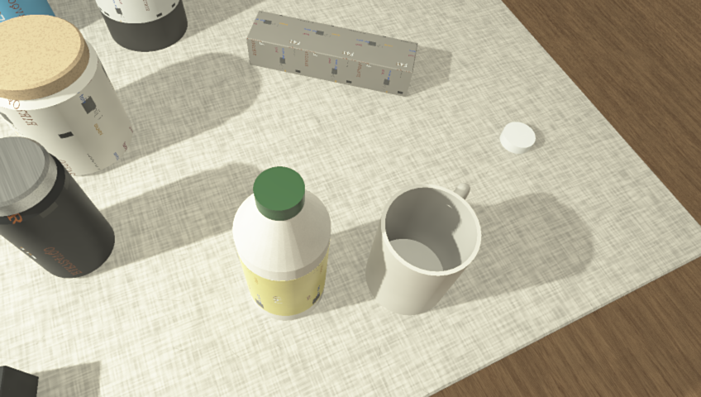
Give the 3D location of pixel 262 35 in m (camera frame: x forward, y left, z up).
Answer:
(0.508, 0.095, 0.176)

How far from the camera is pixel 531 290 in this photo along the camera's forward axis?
0.430 m

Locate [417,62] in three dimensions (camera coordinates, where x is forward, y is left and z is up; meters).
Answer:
(0.565, -0.081, 0.164)

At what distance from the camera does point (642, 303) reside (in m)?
1.289

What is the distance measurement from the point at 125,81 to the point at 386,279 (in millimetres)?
364

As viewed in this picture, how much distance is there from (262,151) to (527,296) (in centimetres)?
29.2

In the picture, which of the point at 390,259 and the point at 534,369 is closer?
the point at 390,259

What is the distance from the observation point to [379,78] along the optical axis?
0.517 m

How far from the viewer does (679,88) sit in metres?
1.730

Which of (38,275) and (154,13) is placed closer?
(38,275)

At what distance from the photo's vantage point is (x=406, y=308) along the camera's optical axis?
0.393 metres

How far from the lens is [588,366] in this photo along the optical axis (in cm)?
119.0

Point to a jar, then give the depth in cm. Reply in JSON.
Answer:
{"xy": [60, 93], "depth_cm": 36.7}

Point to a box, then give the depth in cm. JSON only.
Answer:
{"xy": [331, 53], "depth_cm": 50.5}

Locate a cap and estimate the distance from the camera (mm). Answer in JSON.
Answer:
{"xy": [517, 137], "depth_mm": 504}

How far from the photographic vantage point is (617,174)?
1.662 ft

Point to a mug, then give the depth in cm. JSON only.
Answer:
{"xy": [425, 243], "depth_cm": 43.7}

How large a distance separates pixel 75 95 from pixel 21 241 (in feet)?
0.397

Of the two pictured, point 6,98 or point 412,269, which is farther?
point 6,98

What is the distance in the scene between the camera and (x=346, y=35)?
52.1cm

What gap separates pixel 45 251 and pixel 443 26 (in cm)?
50.1
